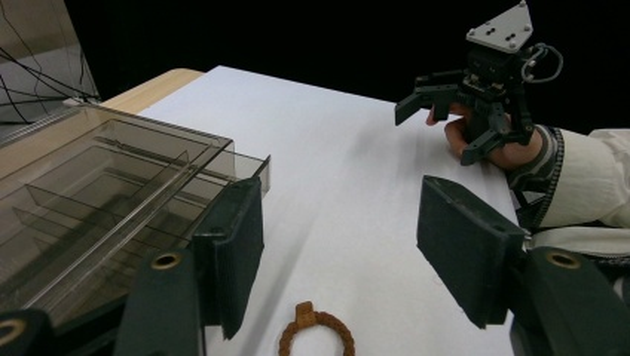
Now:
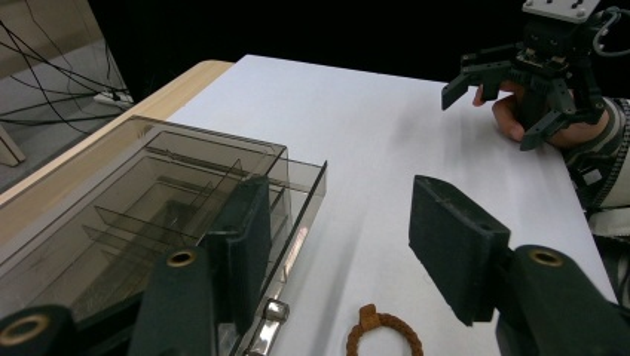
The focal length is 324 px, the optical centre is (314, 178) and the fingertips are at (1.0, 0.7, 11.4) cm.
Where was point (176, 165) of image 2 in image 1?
[122, 155]
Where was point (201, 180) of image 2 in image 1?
[144, 171]
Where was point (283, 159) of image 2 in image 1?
[227, 152]
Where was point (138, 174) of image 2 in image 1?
[84, 163]
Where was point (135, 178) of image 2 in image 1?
[80, 167]
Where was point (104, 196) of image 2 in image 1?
[42, 180]
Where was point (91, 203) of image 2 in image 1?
[25, 186]
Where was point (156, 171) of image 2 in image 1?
[103, 161]
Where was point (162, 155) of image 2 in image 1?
[111, 144]
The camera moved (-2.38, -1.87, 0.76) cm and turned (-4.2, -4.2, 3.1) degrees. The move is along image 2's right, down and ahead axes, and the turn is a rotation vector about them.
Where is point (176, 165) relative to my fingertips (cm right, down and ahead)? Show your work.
Same point in image 1: (122, 155)
Lens distortion: small
Corrected for the turn = (122, 155) rotated by (4.2, 4.2, -3.1) degrees = (150, 142)
Parallax in x = 150 − 176 = -26 px
Pixels from centre = 150 − 314 = -164 px
Depth = (focal length × move right − pixels from centre × move ahead) ÷ parallax = (324 × (-2.38) − (-164) × 0.76) ÷ (-26) = (-771.12 − (-124.64)) ÷ (-26) = -646.48 ÷ (-26) = 24.9 cm
Right of the camera = (x − centre x) × depth ÷ focal length = (176 − 314) × 24.9 ÷ 324 = -10.6 cm
Down from the camera = (y − centre y) × depth ÷ focal length = (165 − 178) × 24.9 ÷ 324 = -1.0 cm
Offset = (right, down, depth) − fingertips = (-10.6, -1.0, 24.9) − (1.0, 0.7, 11.4) = (-11.6, -1.7, 13.5) cm
Between the fingers? no
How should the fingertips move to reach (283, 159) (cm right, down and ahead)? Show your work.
Same point in image 1: (227, 152)
Lens distortion: small
Corrected for the turn = (227, 152) rotated by (4.2, 4.2, -3.1) degrees = (250, 133)
Parallax in x = 250 − 283 = -33 px
Pixels from centre = 250 − 314 = -64 px
Depth = (focal length × move right − pixels from centre × move ahead) ÷ parallax = (324 × (-2.38) − (-64) × 0.76) ÷ (-33) = (-771.12 − (-48.64)) ÷ (-33) = -722.48 ÷ (-33) = 21.9 cm
Right of the camera = (x − centre x) × depth ÷ focal length = (283 − 314) × 21.9 ÷ 324 = -2.1 cm
Down from the camera = (y − centre y) × depth ÷ focal length = (159 − 178) × 21.9 ÷ 324 = -1.3 cm
Offset = (right, down, depth) − fingertips = (-2.1, -1.3, 21.9) − (1.0, 0.7, 11.4) = (-3.1, -2.0, 10.5) cm
Between the fingers? no
